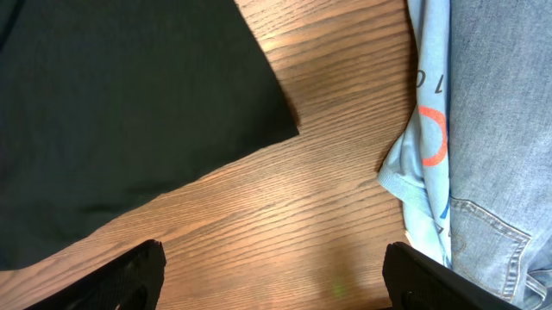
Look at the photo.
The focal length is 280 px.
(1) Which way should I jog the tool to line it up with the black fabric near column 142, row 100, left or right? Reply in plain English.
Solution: To center on the black fabric near column 142, row 100, the arm must translate left.
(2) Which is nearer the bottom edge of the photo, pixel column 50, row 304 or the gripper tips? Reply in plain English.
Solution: Pixel column 50, row 304 is nearer the bottom of the photo than the gripper tips.
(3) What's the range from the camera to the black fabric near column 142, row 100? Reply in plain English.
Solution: The black fabric near column 142, row 100 lies at roughly 27.0 cm from the camera.
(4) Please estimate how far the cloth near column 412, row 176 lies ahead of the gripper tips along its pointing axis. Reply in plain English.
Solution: Moving straight along its axis, the tool tip reaches the level of the cloth near column 412, row 176 after 15.6 cm.
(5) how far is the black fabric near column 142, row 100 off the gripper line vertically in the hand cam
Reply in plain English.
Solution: Looking through the wrist camera, the vertical separation between the gripper's forward line and the black fabric near column 142, row 100 is 0.6 cm up.
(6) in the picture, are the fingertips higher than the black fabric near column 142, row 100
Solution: No.
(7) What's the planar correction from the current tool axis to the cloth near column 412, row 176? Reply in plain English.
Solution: To center the cloth near column 412, row 176 on the tool axis, the gripper moves 12.8 cm to the right and 5.6 cm down.
